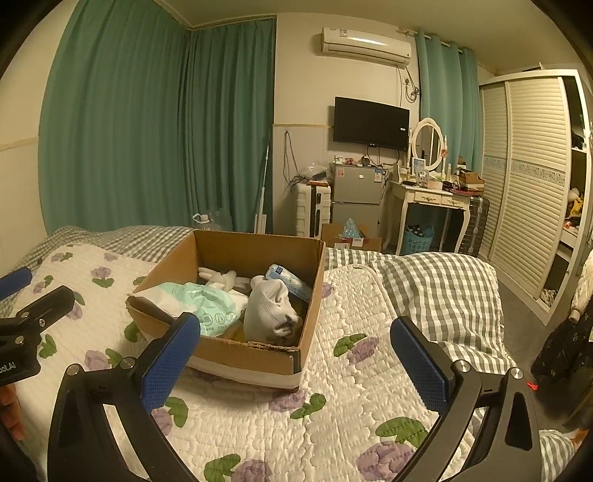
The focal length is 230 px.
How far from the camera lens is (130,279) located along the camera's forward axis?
14.54 inches

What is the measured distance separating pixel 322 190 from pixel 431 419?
1.663 meters

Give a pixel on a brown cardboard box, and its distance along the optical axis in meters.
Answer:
(245, 354), 0.191 meters

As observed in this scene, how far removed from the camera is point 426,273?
0.320 metres

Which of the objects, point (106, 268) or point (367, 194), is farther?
point (367, 194)

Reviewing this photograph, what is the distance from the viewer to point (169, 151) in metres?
1.698

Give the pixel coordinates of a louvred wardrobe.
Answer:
(530,193)

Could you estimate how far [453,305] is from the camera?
10.53 inches

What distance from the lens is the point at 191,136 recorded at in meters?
1.893

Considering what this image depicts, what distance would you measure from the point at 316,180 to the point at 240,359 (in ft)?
5.403

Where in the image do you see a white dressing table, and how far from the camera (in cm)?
(430, 200), 163.7 cm

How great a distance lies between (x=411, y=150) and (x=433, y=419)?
221.8cm

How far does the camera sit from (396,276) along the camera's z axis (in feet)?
1.129

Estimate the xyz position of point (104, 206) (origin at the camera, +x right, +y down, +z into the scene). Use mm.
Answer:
(-1163, -260, 1008)

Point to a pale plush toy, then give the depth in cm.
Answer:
[222, 278], 32.5 cm

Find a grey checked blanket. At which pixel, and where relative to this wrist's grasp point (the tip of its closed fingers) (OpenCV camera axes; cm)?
(437, 282), offset (21.8, 1.5, 17.2)

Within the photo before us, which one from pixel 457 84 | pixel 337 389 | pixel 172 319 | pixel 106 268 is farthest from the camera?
pixel 457 84

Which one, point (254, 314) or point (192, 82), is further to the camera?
point (192, 82)

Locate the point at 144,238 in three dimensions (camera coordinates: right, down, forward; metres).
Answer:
(-0.409, -0.028, 0.522)

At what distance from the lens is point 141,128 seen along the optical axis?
122.8cm

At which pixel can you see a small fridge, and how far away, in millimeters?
(356,200), 1747 millimeters

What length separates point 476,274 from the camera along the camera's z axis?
0.972 feet

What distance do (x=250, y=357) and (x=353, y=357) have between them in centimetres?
13.8
